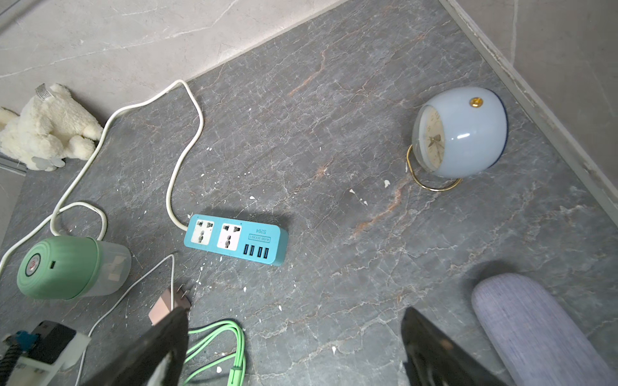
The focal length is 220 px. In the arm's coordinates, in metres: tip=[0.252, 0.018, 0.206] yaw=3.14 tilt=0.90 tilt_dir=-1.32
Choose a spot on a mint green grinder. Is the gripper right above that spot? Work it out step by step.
Mint green grinder: pixel (69, 267)
Going straight down, the gripper lands at: (346, 301)
Offset right in the image ≈ -0.369 m
Offset up in the image ≈ 0.036 m
Image right, in the arm's axes = (cos(yaw), sin(yaw)) = (cos(3.14), sin(3.14)) = (-1.000, 0.002)
Image up, in the arm's axes = (-sin(yaw), cos(yaw)) = (-0.002, -1.000)
Move = offset right · image right + offset up · image up = -0.369 · (-1.000, 0.002) + 0.036 · (-0.002, -1.000) = (0.369, -0.037) m
New position = tip + move = (0.252, 0.018) + (0.369, -0.037) = (0.621, -0.019) m
Length of the move = √(0.369² + (-0.037)²) = 0.371 m
Lined up (within 0.02 m)? 0.371 ≥ 0.02, so no
